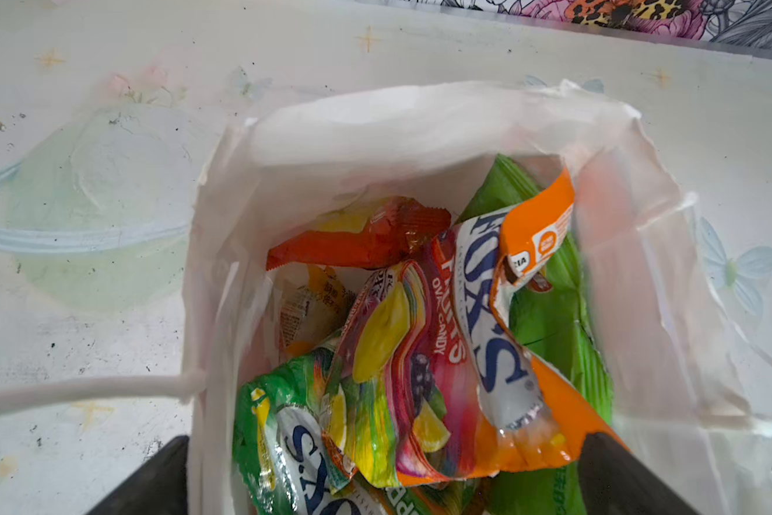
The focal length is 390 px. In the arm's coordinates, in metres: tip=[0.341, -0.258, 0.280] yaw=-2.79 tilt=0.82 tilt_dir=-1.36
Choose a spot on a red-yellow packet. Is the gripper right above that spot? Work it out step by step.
Red-yellow packet: pixel (451, 404)
Where the gripper would land: (366, 435)
Offset right in the picture ≈ 0.027 m
Offset up in the picture ≈ 0.010 m
Picture right, in the arm's axes = (cos(yaw), sin(yaw)) = (cos(-2.79), sin(-2.79)) = (-0.939, -0.344)
Picture up, in the arm's axes = (-sin(yaw), cos(yaw)) = (0.344, -0.939)
Move = offset right × picture right + offset up × picture up = 0.027 × (-0.939, -0.344) + 0.010 × (0.344, -0.939) = (-0.022, -0.019) m
Target = tip + move = (0.341, -0.258) + (-0.022, -0.019) = (0.319, -0.277) m
Length of the move = √((-0.022)² + (-0.019)²) = 0.029 m
Lined up (within 0.02 m)? 0.029 ≥ 0.02, so no
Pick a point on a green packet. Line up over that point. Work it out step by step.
Green packet: pixel (553, 300)
Where the gripper would land: (366, 435)
Offset right in the picture ≈ 0.086 m
Offset up in the picture ≈ 0.051 m
Picture right, in the arm's axes = (cos(yaw), sin(yaw)) = (cos(-2.79), sin(-2.79)) = (-0.939, -0.344)
Picture up, in the arm's axes = (-sin(yaw), cos(yaw)) = (0.344, -0.939)
Move = offset right × picture right + offset up × picture up = 0.086 × (-0.939, -0.344) + 0.051 × (0.344, -0.939) = (-0.063, -0.077) m
Target = tip + move = (0.341, -0.258) + (-0.063, -0.077) = (0.278, -0.335) m
Length of the move = √((-0.063)² + (-0.077)²) = 0.099 m
Lined up before the move (within 0.02 m)? 0.099 ≥ 0.02, so no
